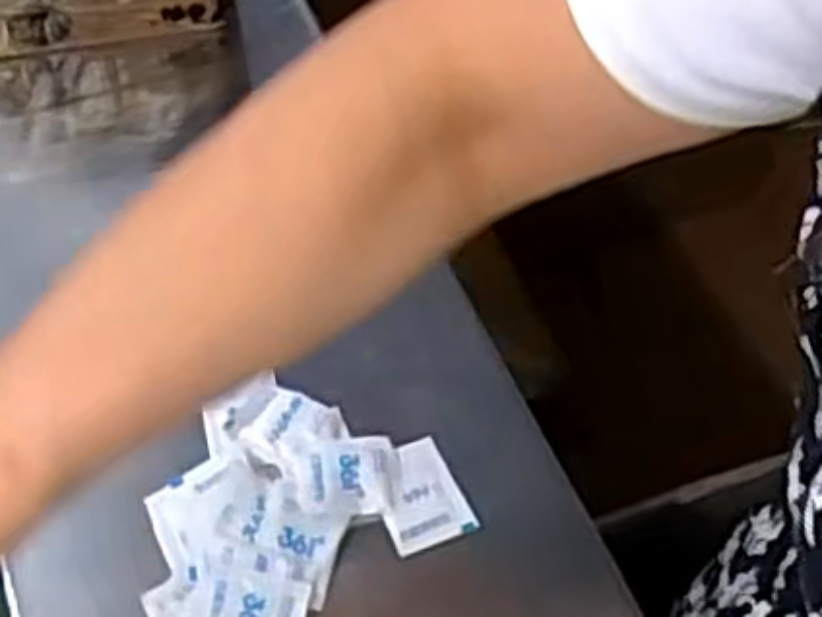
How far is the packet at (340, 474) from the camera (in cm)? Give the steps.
Endpoints: (291, 478), (390, 479)
Actual span ≈ 4.2 cm
Span in pixels = √((390 - 291)² + (479 - 478)²) = 99 px
Focal length ≈ 1210 px
Distance from the camera = focal length × actual span / span in pixels = 1210 × 4.2 / 99 = 51.3 cm
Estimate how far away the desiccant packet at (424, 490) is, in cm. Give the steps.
Endpoints: (398, 446), (442, 546)
Actual span ≈ 4.6 cm
Span in pixels = √((442 - 398)² + (546 - 446)²) = 109 px
Distance from the camera = focal length × actual span / span in pixels = 1210 × 4.6 / 109 = 51.1 cm
